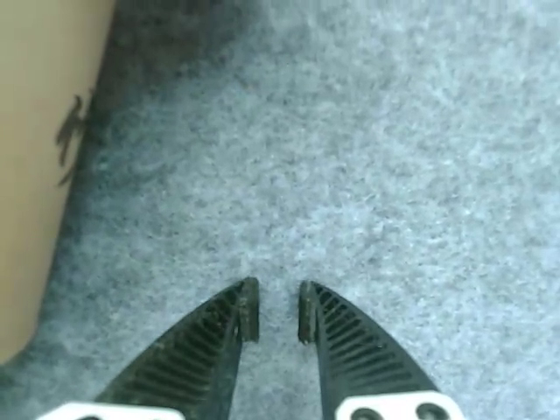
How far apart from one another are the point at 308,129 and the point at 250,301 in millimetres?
57

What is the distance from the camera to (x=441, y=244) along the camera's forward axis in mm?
131

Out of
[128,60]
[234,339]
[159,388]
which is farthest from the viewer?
[128,60]

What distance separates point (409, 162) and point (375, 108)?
21 mm

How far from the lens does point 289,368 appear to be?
132 millimetres

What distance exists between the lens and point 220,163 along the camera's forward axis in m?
0.13

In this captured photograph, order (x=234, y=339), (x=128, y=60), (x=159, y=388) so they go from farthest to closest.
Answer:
(x=128, y=60) → (x=234, y=339) → (x=159, y=388)

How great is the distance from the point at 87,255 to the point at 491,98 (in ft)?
0.46

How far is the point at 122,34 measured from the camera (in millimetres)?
124

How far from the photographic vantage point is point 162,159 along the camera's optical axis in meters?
0.13

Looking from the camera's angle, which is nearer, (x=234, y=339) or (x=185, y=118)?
(x=234, y=339)

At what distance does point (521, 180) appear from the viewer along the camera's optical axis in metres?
0.13

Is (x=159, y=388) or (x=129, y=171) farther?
(x=129, y=171)

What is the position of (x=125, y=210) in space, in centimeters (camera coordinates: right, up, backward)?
(-5.3, 0.0, -12.7)

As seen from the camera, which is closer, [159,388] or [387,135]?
[159,388]

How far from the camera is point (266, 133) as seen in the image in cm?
12.7

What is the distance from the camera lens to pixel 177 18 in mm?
124

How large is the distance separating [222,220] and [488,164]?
0.09 metres

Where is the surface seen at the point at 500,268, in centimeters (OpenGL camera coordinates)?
(7.0, -1.9, -13.2)

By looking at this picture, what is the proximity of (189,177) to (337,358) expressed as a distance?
72 millimetres

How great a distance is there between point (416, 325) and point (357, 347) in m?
0.05

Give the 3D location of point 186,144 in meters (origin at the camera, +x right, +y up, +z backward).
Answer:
(-0.033, 0.021, -0.126)

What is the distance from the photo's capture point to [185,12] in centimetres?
12.3
